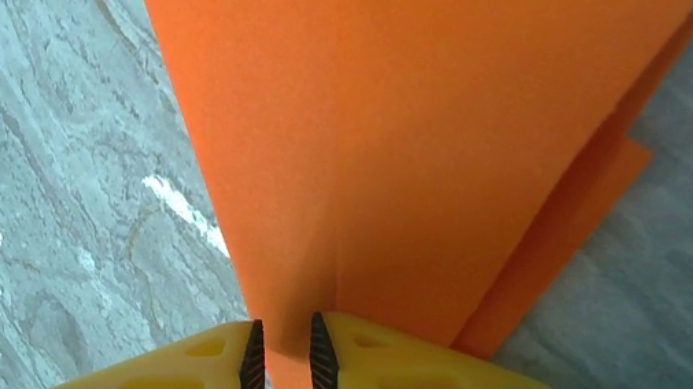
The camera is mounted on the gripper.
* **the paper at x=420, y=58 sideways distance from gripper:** 1.7cm to the right
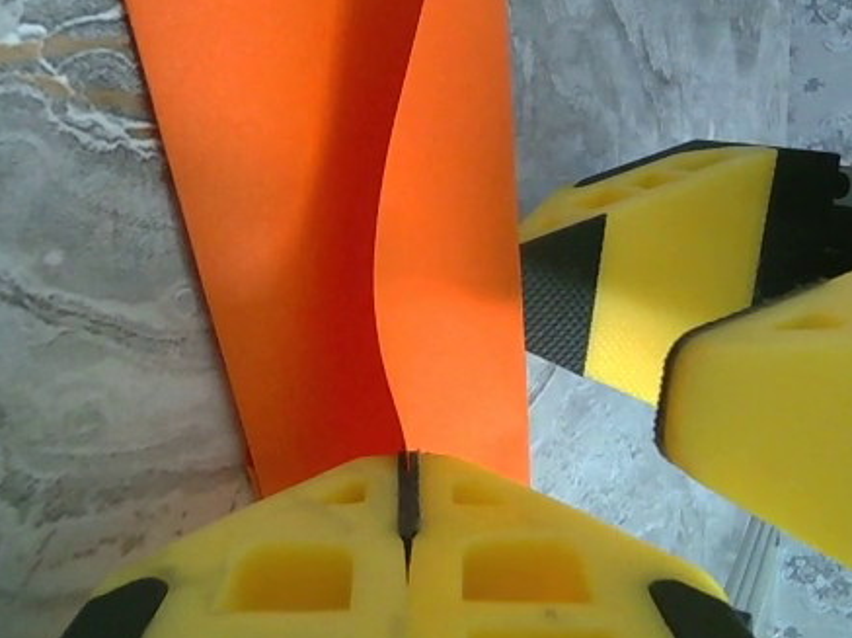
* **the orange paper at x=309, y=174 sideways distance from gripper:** 1.2cm to the left
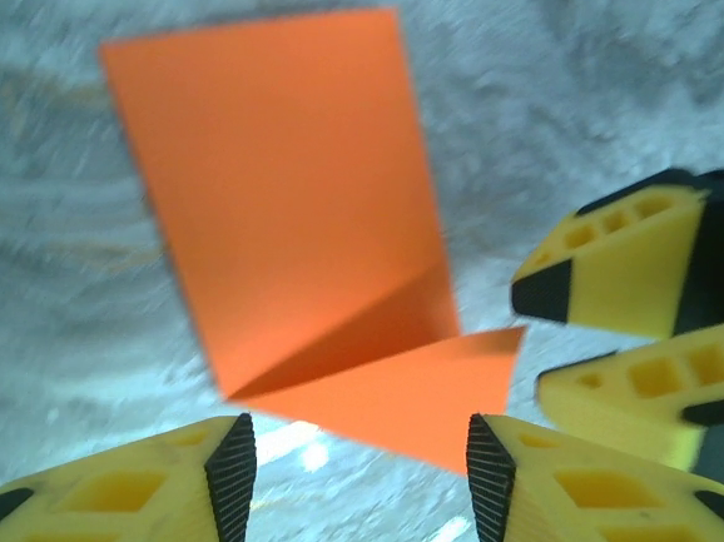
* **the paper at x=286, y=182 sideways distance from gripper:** 2.3cm to the left
